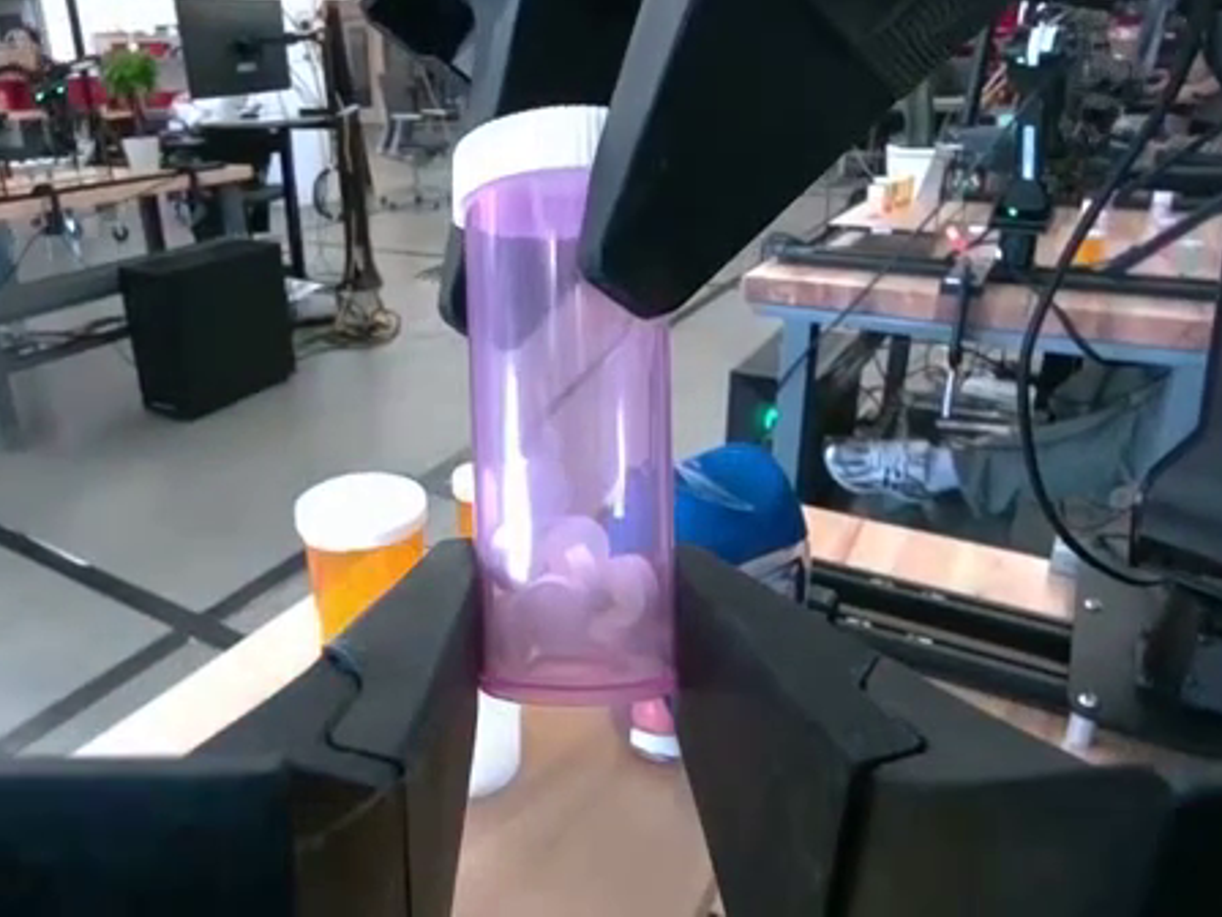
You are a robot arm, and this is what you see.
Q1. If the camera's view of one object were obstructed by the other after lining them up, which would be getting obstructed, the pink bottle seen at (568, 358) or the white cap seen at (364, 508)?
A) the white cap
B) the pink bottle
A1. A) the white cap

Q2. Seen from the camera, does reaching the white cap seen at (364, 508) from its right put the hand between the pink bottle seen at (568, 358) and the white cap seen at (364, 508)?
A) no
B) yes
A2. B) yes

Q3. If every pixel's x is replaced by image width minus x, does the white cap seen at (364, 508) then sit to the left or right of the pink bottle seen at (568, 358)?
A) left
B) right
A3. B) right

